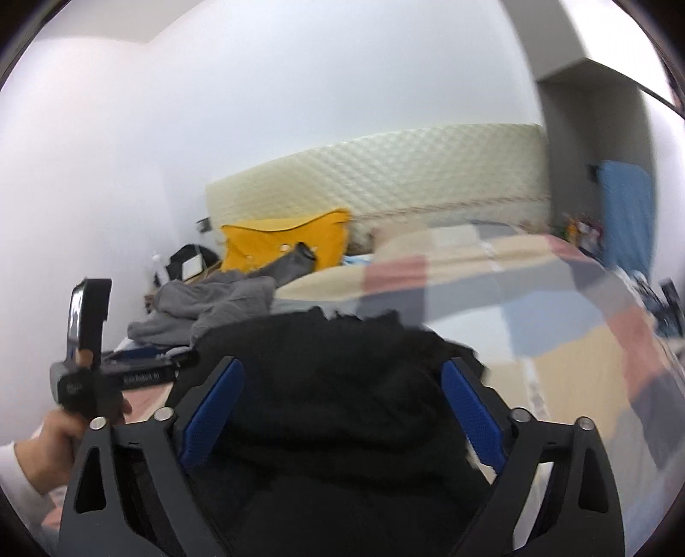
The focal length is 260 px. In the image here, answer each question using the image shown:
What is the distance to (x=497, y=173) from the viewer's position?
2.988ft

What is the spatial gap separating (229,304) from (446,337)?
54.3 centimetres

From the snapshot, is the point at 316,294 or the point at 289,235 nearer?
the point at 316,294

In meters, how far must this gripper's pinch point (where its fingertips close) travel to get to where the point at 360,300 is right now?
0.587

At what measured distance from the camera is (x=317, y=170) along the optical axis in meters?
1.111

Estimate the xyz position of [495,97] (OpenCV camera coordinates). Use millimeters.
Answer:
(729, -871, 826)

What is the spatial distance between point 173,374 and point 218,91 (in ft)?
5.259

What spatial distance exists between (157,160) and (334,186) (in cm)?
133.5

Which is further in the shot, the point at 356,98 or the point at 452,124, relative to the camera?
the point at 356,98

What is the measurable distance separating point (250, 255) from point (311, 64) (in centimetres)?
101.2

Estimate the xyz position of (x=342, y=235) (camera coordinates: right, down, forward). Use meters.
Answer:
(0.014, -0.205, 1.066)

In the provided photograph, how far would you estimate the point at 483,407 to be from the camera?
75 millimetres

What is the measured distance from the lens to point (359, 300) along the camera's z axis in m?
0.717

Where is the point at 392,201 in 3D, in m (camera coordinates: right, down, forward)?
(0.231, -0.363, 1.082)

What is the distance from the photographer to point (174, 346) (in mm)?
663

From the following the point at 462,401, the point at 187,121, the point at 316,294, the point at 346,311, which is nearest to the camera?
the point at 462,401

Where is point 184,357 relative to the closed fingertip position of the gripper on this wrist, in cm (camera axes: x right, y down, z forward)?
(-16.1, 3.8, 10.1)

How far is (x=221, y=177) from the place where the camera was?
4.301 feet

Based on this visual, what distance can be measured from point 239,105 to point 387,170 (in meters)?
0.903

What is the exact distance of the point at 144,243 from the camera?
4.336 feet

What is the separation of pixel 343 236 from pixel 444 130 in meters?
0.644

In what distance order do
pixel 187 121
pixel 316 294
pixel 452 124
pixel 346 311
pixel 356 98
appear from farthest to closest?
pixel 187 121, pixel 356 98, pixel 452 124, pixel 316 294, pixel 346 311

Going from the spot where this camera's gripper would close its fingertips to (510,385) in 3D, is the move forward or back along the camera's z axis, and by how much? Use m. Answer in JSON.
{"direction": "forward", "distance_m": 0.214}

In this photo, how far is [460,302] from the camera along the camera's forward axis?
57.3 cm

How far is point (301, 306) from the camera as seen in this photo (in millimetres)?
744

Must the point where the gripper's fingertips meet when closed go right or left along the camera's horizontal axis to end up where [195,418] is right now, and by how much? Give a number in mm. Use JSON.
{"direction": "left", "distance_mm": 48}
